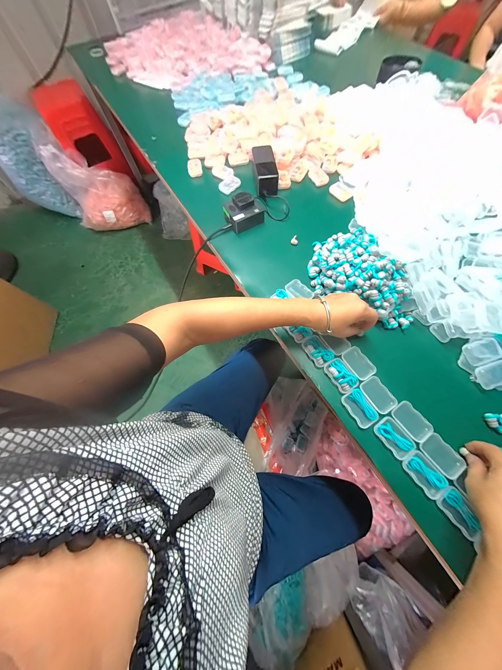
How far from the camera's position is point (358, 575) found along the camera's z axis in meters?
0.738

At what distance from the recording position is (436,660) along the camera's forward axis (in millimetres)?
195

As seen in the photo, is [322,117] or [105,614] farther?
[322,117]

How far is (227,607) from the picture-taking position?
22.1 cm

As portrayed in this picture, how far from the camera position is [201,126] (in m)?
0.650

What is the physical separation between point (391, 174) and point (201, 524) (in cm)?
80.3

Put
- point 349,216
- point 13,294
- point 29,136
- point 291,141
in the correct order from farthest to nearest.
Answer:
point 29,136, point 13,294, point 291,141, point 349,216

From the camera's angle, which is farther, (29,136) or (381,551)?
(29,136)

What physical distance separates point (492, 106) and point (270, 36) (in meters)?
0.748

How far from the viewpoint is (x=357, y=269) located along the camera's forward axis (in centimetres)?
38.9

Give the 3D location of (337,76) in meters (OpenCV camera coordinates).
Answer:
(0.362, -1.083, 0.890)

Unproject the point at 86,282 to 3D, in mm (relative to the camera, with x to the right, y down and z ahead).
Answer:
(-1093, -345, 1409)

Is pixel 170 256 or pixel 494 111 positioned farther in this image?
pixel 170 256

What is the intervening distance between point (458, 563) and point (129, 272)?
1761 millimetres

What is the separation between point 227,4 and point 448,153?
1031 mm

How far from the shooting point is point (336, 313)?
1.062 ft

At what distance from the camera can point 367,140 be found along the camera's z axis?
569 mm

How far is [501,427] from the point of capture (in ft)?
1.084

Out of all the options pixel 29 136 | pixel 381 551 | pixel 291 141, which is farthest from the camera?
pixel 29 136

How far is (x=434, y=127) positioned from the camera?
574mm

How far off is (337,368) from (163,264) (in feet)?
5.207

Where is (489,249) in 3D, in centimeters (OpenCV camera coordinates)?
(49.8, -17.8, 44.2)

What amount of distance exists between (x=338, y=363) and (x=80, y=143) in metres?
2.171
